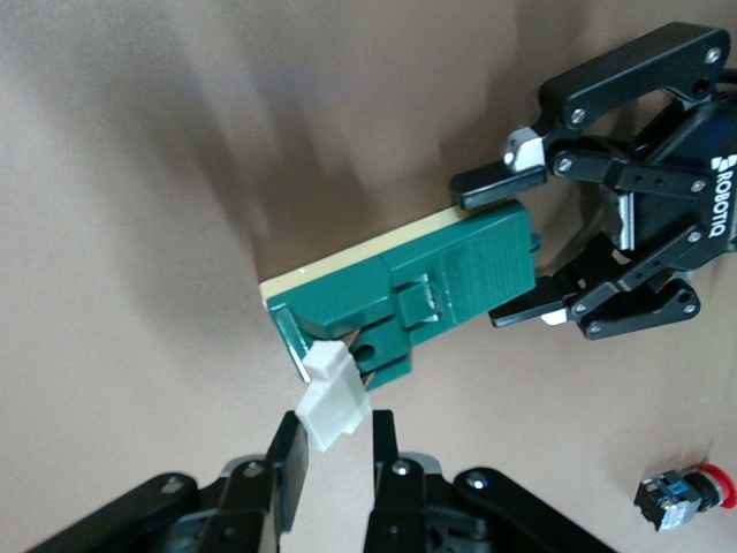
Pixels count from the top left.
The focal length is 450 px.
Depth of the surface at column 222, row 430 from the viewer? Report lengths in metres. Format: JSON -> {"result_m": 0.23}
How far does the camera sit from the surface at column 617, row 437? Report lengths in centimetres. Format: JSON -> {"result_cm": 35}
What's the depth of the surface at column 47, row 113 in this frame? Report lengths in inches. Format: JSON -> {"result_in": 6}
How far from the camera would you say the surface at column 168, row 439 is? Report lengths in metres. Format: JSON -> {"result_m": 0.22}
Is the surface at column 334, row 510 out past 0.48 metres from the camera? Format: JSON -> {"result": false}
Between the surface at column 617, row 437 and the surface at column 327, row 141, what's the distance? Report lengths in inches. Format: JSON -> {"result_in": 13}
